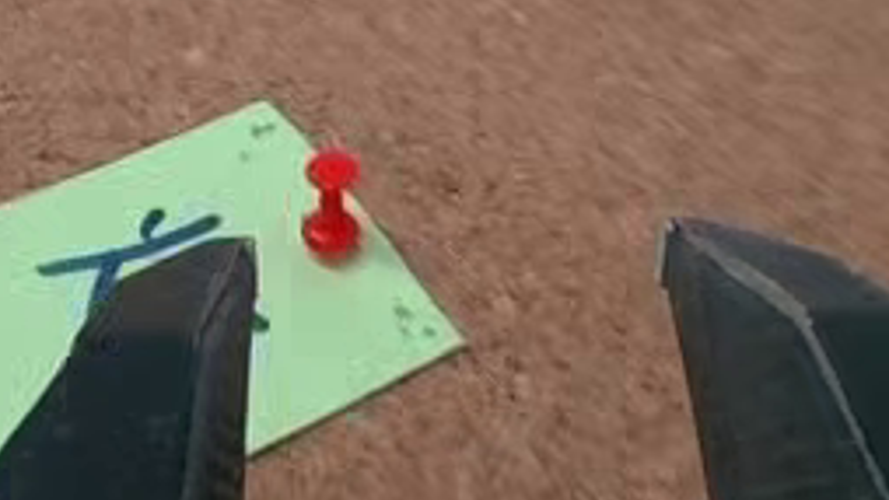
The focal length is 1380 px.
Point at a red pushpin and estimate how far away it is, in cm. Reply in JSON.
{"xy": [334, 236], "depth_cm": 18.1}
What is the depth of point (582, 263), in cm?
18.3
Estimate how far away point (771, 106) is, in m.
0.204
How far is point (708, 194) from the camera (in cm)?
19.2
